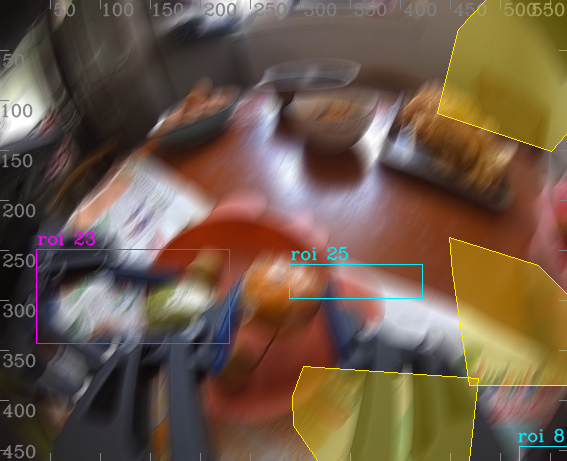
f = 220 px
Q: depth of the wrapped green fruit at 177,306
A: 11.0 cm
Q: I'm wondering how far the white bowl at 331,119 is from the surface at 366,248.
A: 14.8 cm
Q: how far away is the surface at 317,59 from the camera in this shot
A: 80.2 cm
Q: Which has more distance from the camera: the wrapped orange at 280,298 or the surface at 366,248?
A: the surface at 366,248
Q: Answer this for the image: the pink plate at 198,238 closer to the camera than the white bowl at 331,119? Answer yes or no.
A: yes
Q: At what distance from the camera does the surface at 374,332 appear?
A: 7.3 cm
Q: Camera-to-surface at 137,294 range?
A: 17.0 cm
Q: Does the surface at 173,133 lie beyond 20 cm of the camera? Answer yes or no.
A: yes
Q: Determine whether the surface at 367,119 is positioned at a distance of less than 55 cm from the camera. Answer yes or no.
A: yes
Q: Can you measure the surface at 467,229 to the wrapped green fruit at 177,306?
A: 25.6 cm
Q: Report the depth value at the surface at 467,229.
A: 16.0 cm
